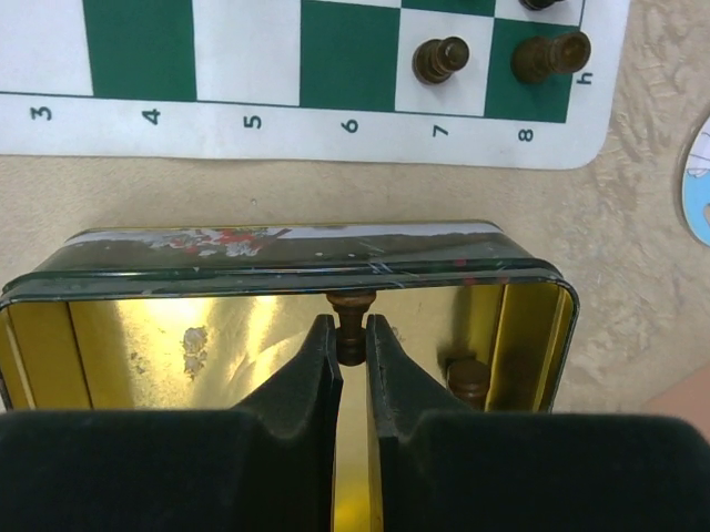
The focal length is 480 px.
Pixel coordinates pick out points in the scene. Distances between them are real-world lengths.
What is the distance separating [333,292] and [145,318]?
0.320 feet

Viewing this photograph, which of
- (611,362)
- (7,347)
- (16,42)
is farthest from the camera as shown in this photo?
(611,362)

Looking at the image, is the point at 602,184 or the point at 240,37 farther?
the point at 602,184

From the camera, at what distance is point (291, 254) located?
0.496 feet

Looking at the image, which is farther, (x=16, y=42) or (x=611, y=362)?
(x=611, y=362)

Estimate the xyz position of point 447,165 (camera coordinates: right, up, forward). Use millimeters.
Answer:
(38, 41, 200)

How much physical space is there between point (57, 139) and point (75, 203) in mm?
24

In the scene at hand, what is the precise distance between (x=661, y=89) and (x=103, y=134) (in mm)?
227

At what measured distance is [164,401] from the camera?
0.676 ft

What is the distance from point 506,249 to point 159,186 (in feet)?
0.425

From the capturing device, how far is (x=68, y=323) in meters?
0.162

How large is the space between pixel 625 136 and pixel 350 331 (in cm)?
16.3

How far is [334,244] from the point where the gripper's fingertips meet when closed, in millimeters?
28

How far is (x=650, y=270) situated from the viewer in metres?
0.233

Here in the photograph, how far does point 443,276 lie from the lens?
0.143 meters

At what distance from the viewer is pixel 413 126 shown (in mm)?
192

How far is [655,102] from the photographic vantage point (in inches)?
8.16

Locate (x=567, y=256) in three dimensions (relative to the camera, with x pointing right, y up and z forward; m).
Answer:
(0.099, 0.004, 0.223)

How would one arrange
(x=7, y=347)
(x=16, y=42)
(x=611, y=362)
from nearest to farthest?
(x=7, y=347), (x=16, y=42), (x=611, y=362)

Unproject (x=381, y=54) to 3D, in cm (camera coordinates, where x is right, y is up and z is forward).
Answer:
(1.0, 8.0, 18.2)

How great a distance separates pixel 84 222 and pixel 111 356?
5.4 centimetres

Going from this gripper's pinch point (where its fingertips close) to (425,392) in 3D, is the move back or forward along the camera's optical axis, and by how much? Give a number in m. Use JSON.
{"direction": "back", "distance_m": 0.065}

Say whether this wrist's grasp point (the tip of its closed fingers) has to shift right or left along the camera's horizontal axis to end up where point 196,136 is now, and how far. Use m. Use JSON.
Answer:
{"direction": "left", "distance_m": 0.058}

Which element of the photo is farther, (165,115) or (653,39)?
(653,39)

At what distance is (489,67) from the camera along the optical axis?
19.0 cm

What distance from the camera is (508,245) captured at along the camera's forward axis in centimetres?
16.5

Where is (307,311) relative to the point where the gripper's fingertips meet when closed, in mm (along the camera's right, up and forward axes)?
(-19, -2, 58)
